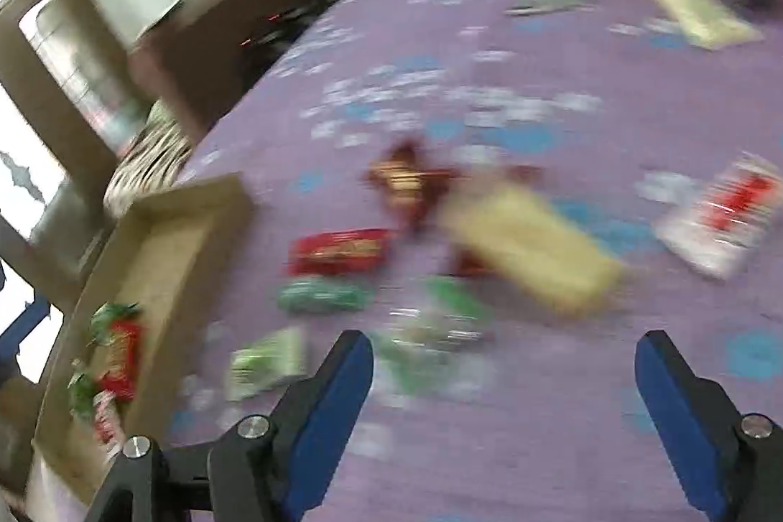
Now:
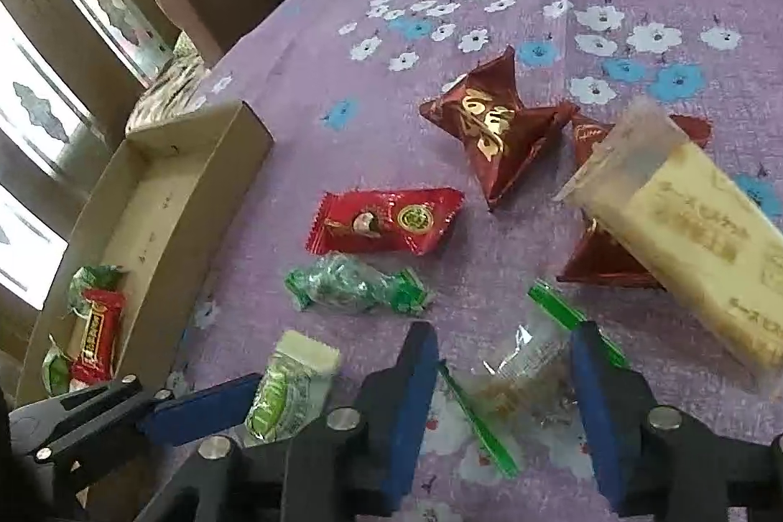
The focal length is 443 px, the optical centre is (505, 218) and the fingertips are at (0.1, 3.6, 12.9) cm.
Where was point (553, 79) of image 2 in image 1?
[450, 148]
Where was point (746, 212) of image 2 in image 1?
[556, 223]
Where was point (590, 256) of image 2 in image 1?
[461, 260]
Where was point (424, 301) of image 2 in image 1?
[369, 300]
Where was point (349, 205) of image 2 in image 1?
[316, 244]
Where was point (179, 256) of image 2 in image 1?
[191, 291]
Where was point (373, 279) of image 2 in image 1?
[334, 290]
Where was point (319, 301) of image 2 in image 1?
[298, 310]
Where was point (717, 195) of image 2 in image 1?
[537, 215]
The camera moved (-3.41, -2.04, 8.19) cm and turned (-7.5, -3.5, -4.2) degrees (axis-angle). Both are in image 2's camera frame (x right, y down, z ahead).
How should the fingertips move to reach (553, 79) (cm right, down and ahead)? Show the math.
In image 1: (450, 148)
Lens distortion: small
With the camera's turn undone = (450, 148) rotated by (7.5, 3.5, 4.2) degrees = (484, 85)
Disparity in x = 484 - 553 = -69 px
Pixels from centre = 484 - 505 = -21 px
Depth = (focal length × move right - pixels from centre × move ahead) / disparity = (443 × (-3.41) - (-21) × 8.19) / (-69) = (-1510.63 - (-171.99)) / (-69) = -1338.64 / (-69) = 19.4 cm
Right of the camera ≈ 2.2 cm
Down from the camera ≈ -6.4 cm
From the fingertips = (right, down, depth) - fingertips = (2.2, -6.4, 19.4) - (0.1, 3.6, 12.9) = (2.1, -10.0, 6.5) cm
Is that point where the fingertips would close? no
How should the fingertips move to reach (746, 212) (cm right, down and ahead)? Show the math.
In image 1: (556, 223)
Lens distortion: too large to triangulate
Depth by eye ≈ 11.1 cm
Right of the camera ≈ 6.8 cm
Down from the camera ≈ -0.2 cm
From the fingertips = (right, down, depth) - fingertips = (6.8, -0.2, 11.1) - (0.1, 3.6, 12.9) = (6.7, -3.8, -1.8) cm
Is that point where the fingertips would close? no
